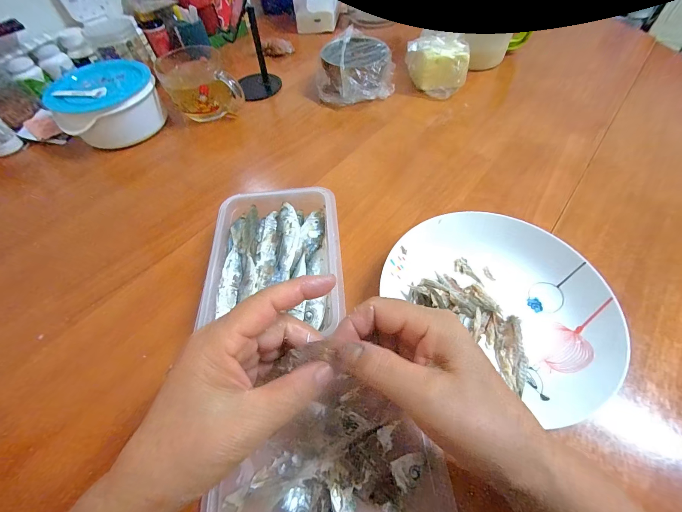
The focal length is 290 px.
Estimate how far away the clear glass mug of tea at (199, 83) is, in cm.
50.9
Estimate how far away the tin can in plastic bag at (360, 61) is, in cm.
51.7
